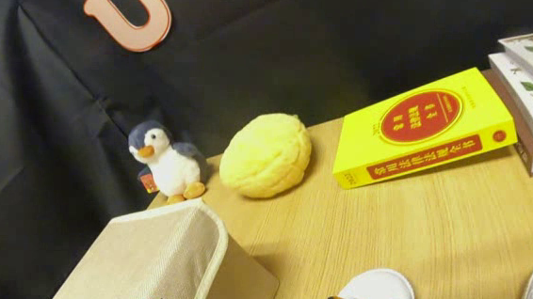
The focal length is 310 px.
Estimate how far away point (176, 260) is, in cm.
25.2
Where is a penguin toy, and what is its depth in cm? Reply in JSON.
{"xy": [178, 164], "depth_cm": 68.0}
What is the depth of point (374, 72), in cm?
58.7
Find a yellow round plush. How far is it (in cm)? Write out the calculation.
Pixel: (266, 159)
Edges: (222, 156), (309, 156)
Size in the image = 309 - 222 = 87 px
Real size ≈ 14.4 cm
Depth = focal length × real size / size in the image = 310 × 14.4 / 87 = 51.3 cm
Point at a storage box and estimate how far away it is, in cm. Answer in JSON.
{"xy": [165, 255], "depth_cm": 25.2}
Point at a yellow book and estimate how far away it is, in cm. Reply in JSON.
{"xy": [445, 121], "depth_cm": 34.5}
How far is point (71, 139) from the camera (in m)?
1.05
